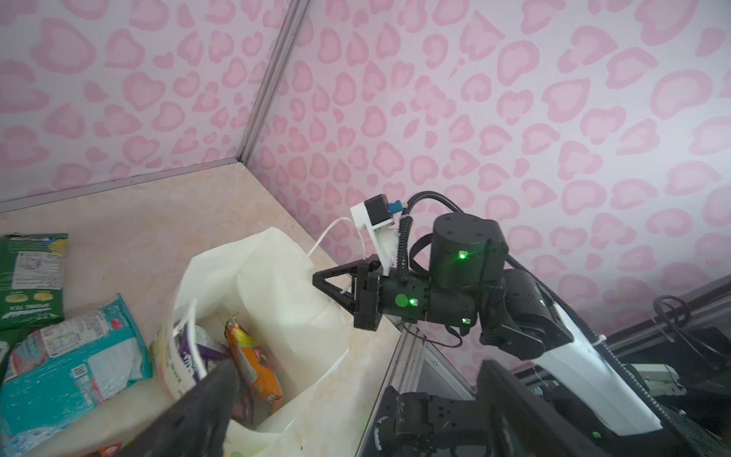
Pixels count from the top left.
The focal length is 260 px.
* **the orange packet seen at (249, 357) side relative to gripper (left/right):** left
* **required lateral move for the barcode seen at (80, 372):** left
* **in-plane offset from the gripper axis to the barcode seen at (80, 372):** 35.7 centimetres to the left; 21.9 centimetres down
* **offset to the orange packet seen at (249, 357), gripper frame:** 15.1 centimetres to the left; 23.6 centimetres down; 19.5 centimetres forward
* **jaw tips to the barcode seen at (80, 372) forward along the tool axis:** 16.2 centimetres
